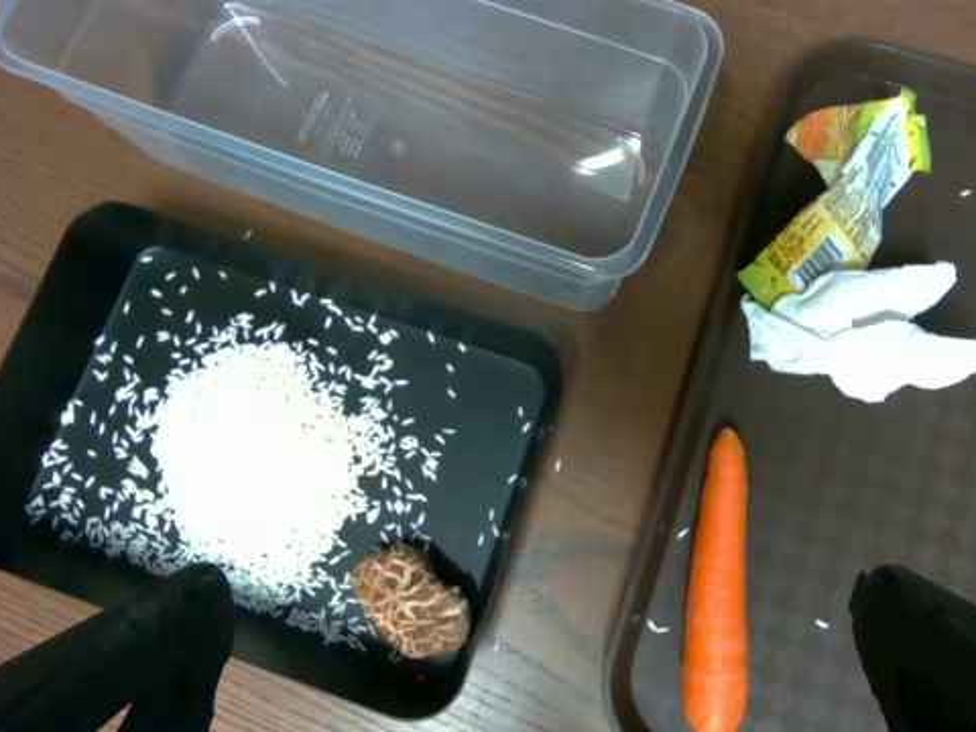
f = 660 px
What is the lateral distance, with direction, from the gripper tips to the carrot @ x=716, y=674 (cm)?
It's 7.7 cm to the right.

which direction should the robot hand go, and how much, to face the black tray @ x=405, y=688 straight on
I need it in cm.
Roughly 6.9 cm to the left and 21.0 cm down.

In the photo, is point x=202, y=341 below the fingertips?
No.

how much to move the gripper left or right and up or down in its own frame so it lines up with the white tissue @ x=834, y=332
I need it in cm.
The in-plane displacement from the gripper axis to the white tissue @ x=834, y=332 amounts to 14.2 cm to the right and 5.6 cm down.

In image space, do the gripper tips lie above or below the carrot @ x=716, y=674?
In the photo, the gripper tips are above the carrot @ x=716, y=674.

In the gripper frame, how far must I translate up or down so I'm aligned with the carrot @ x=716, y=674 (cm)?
Nudge it 18.5 cm down.

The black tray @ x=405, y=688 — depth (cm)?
I'd estimate 32.1 cm.

